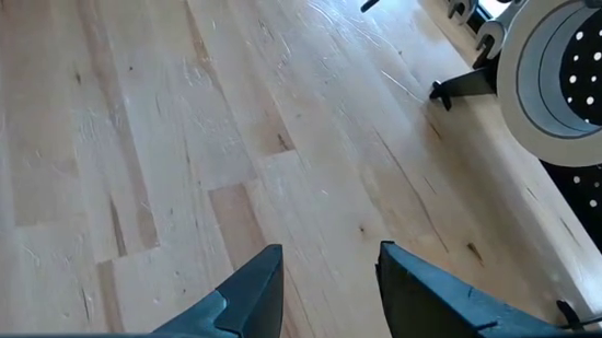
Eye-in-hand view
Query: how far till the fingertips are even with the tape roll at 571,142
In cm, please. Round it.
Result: Approximately 12 centimetres.
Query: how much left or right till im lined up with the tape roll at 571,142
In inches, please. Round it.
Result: Right: 6 inches.
